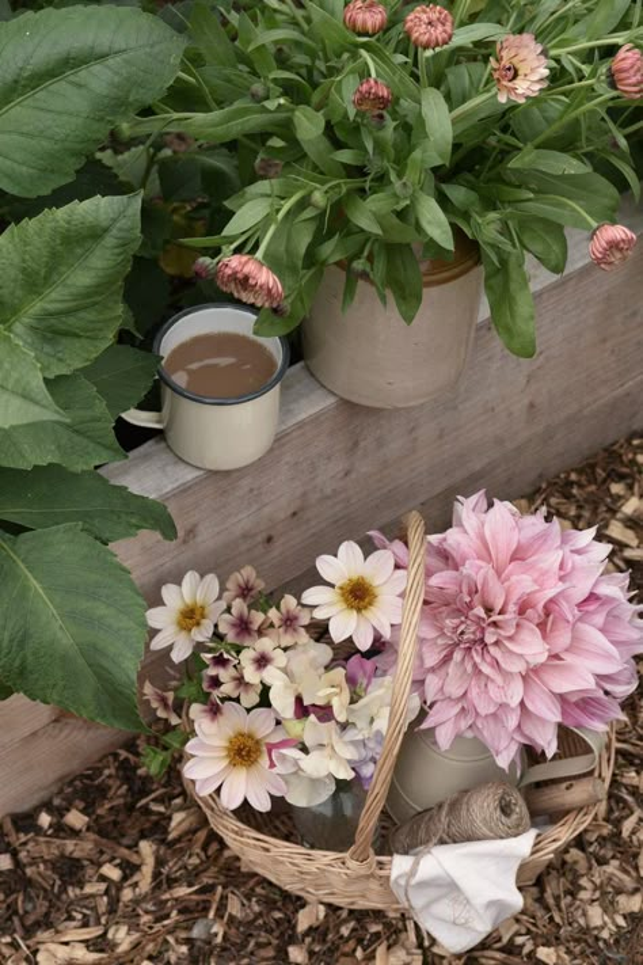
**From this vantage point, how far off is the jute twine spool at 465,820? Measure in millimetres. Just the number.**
1395

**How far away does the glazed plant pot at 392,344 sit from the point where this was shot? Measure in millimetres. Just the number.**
1414

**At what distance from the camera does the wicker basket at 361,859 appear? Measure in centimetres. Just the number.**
138.4

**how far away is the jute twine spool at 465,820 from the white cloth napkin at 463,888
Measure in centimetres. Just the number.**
4.7

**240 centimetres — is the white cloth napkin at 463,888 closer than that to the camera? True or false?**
true

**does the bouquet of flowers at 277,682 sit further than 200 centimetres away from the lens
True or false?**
false

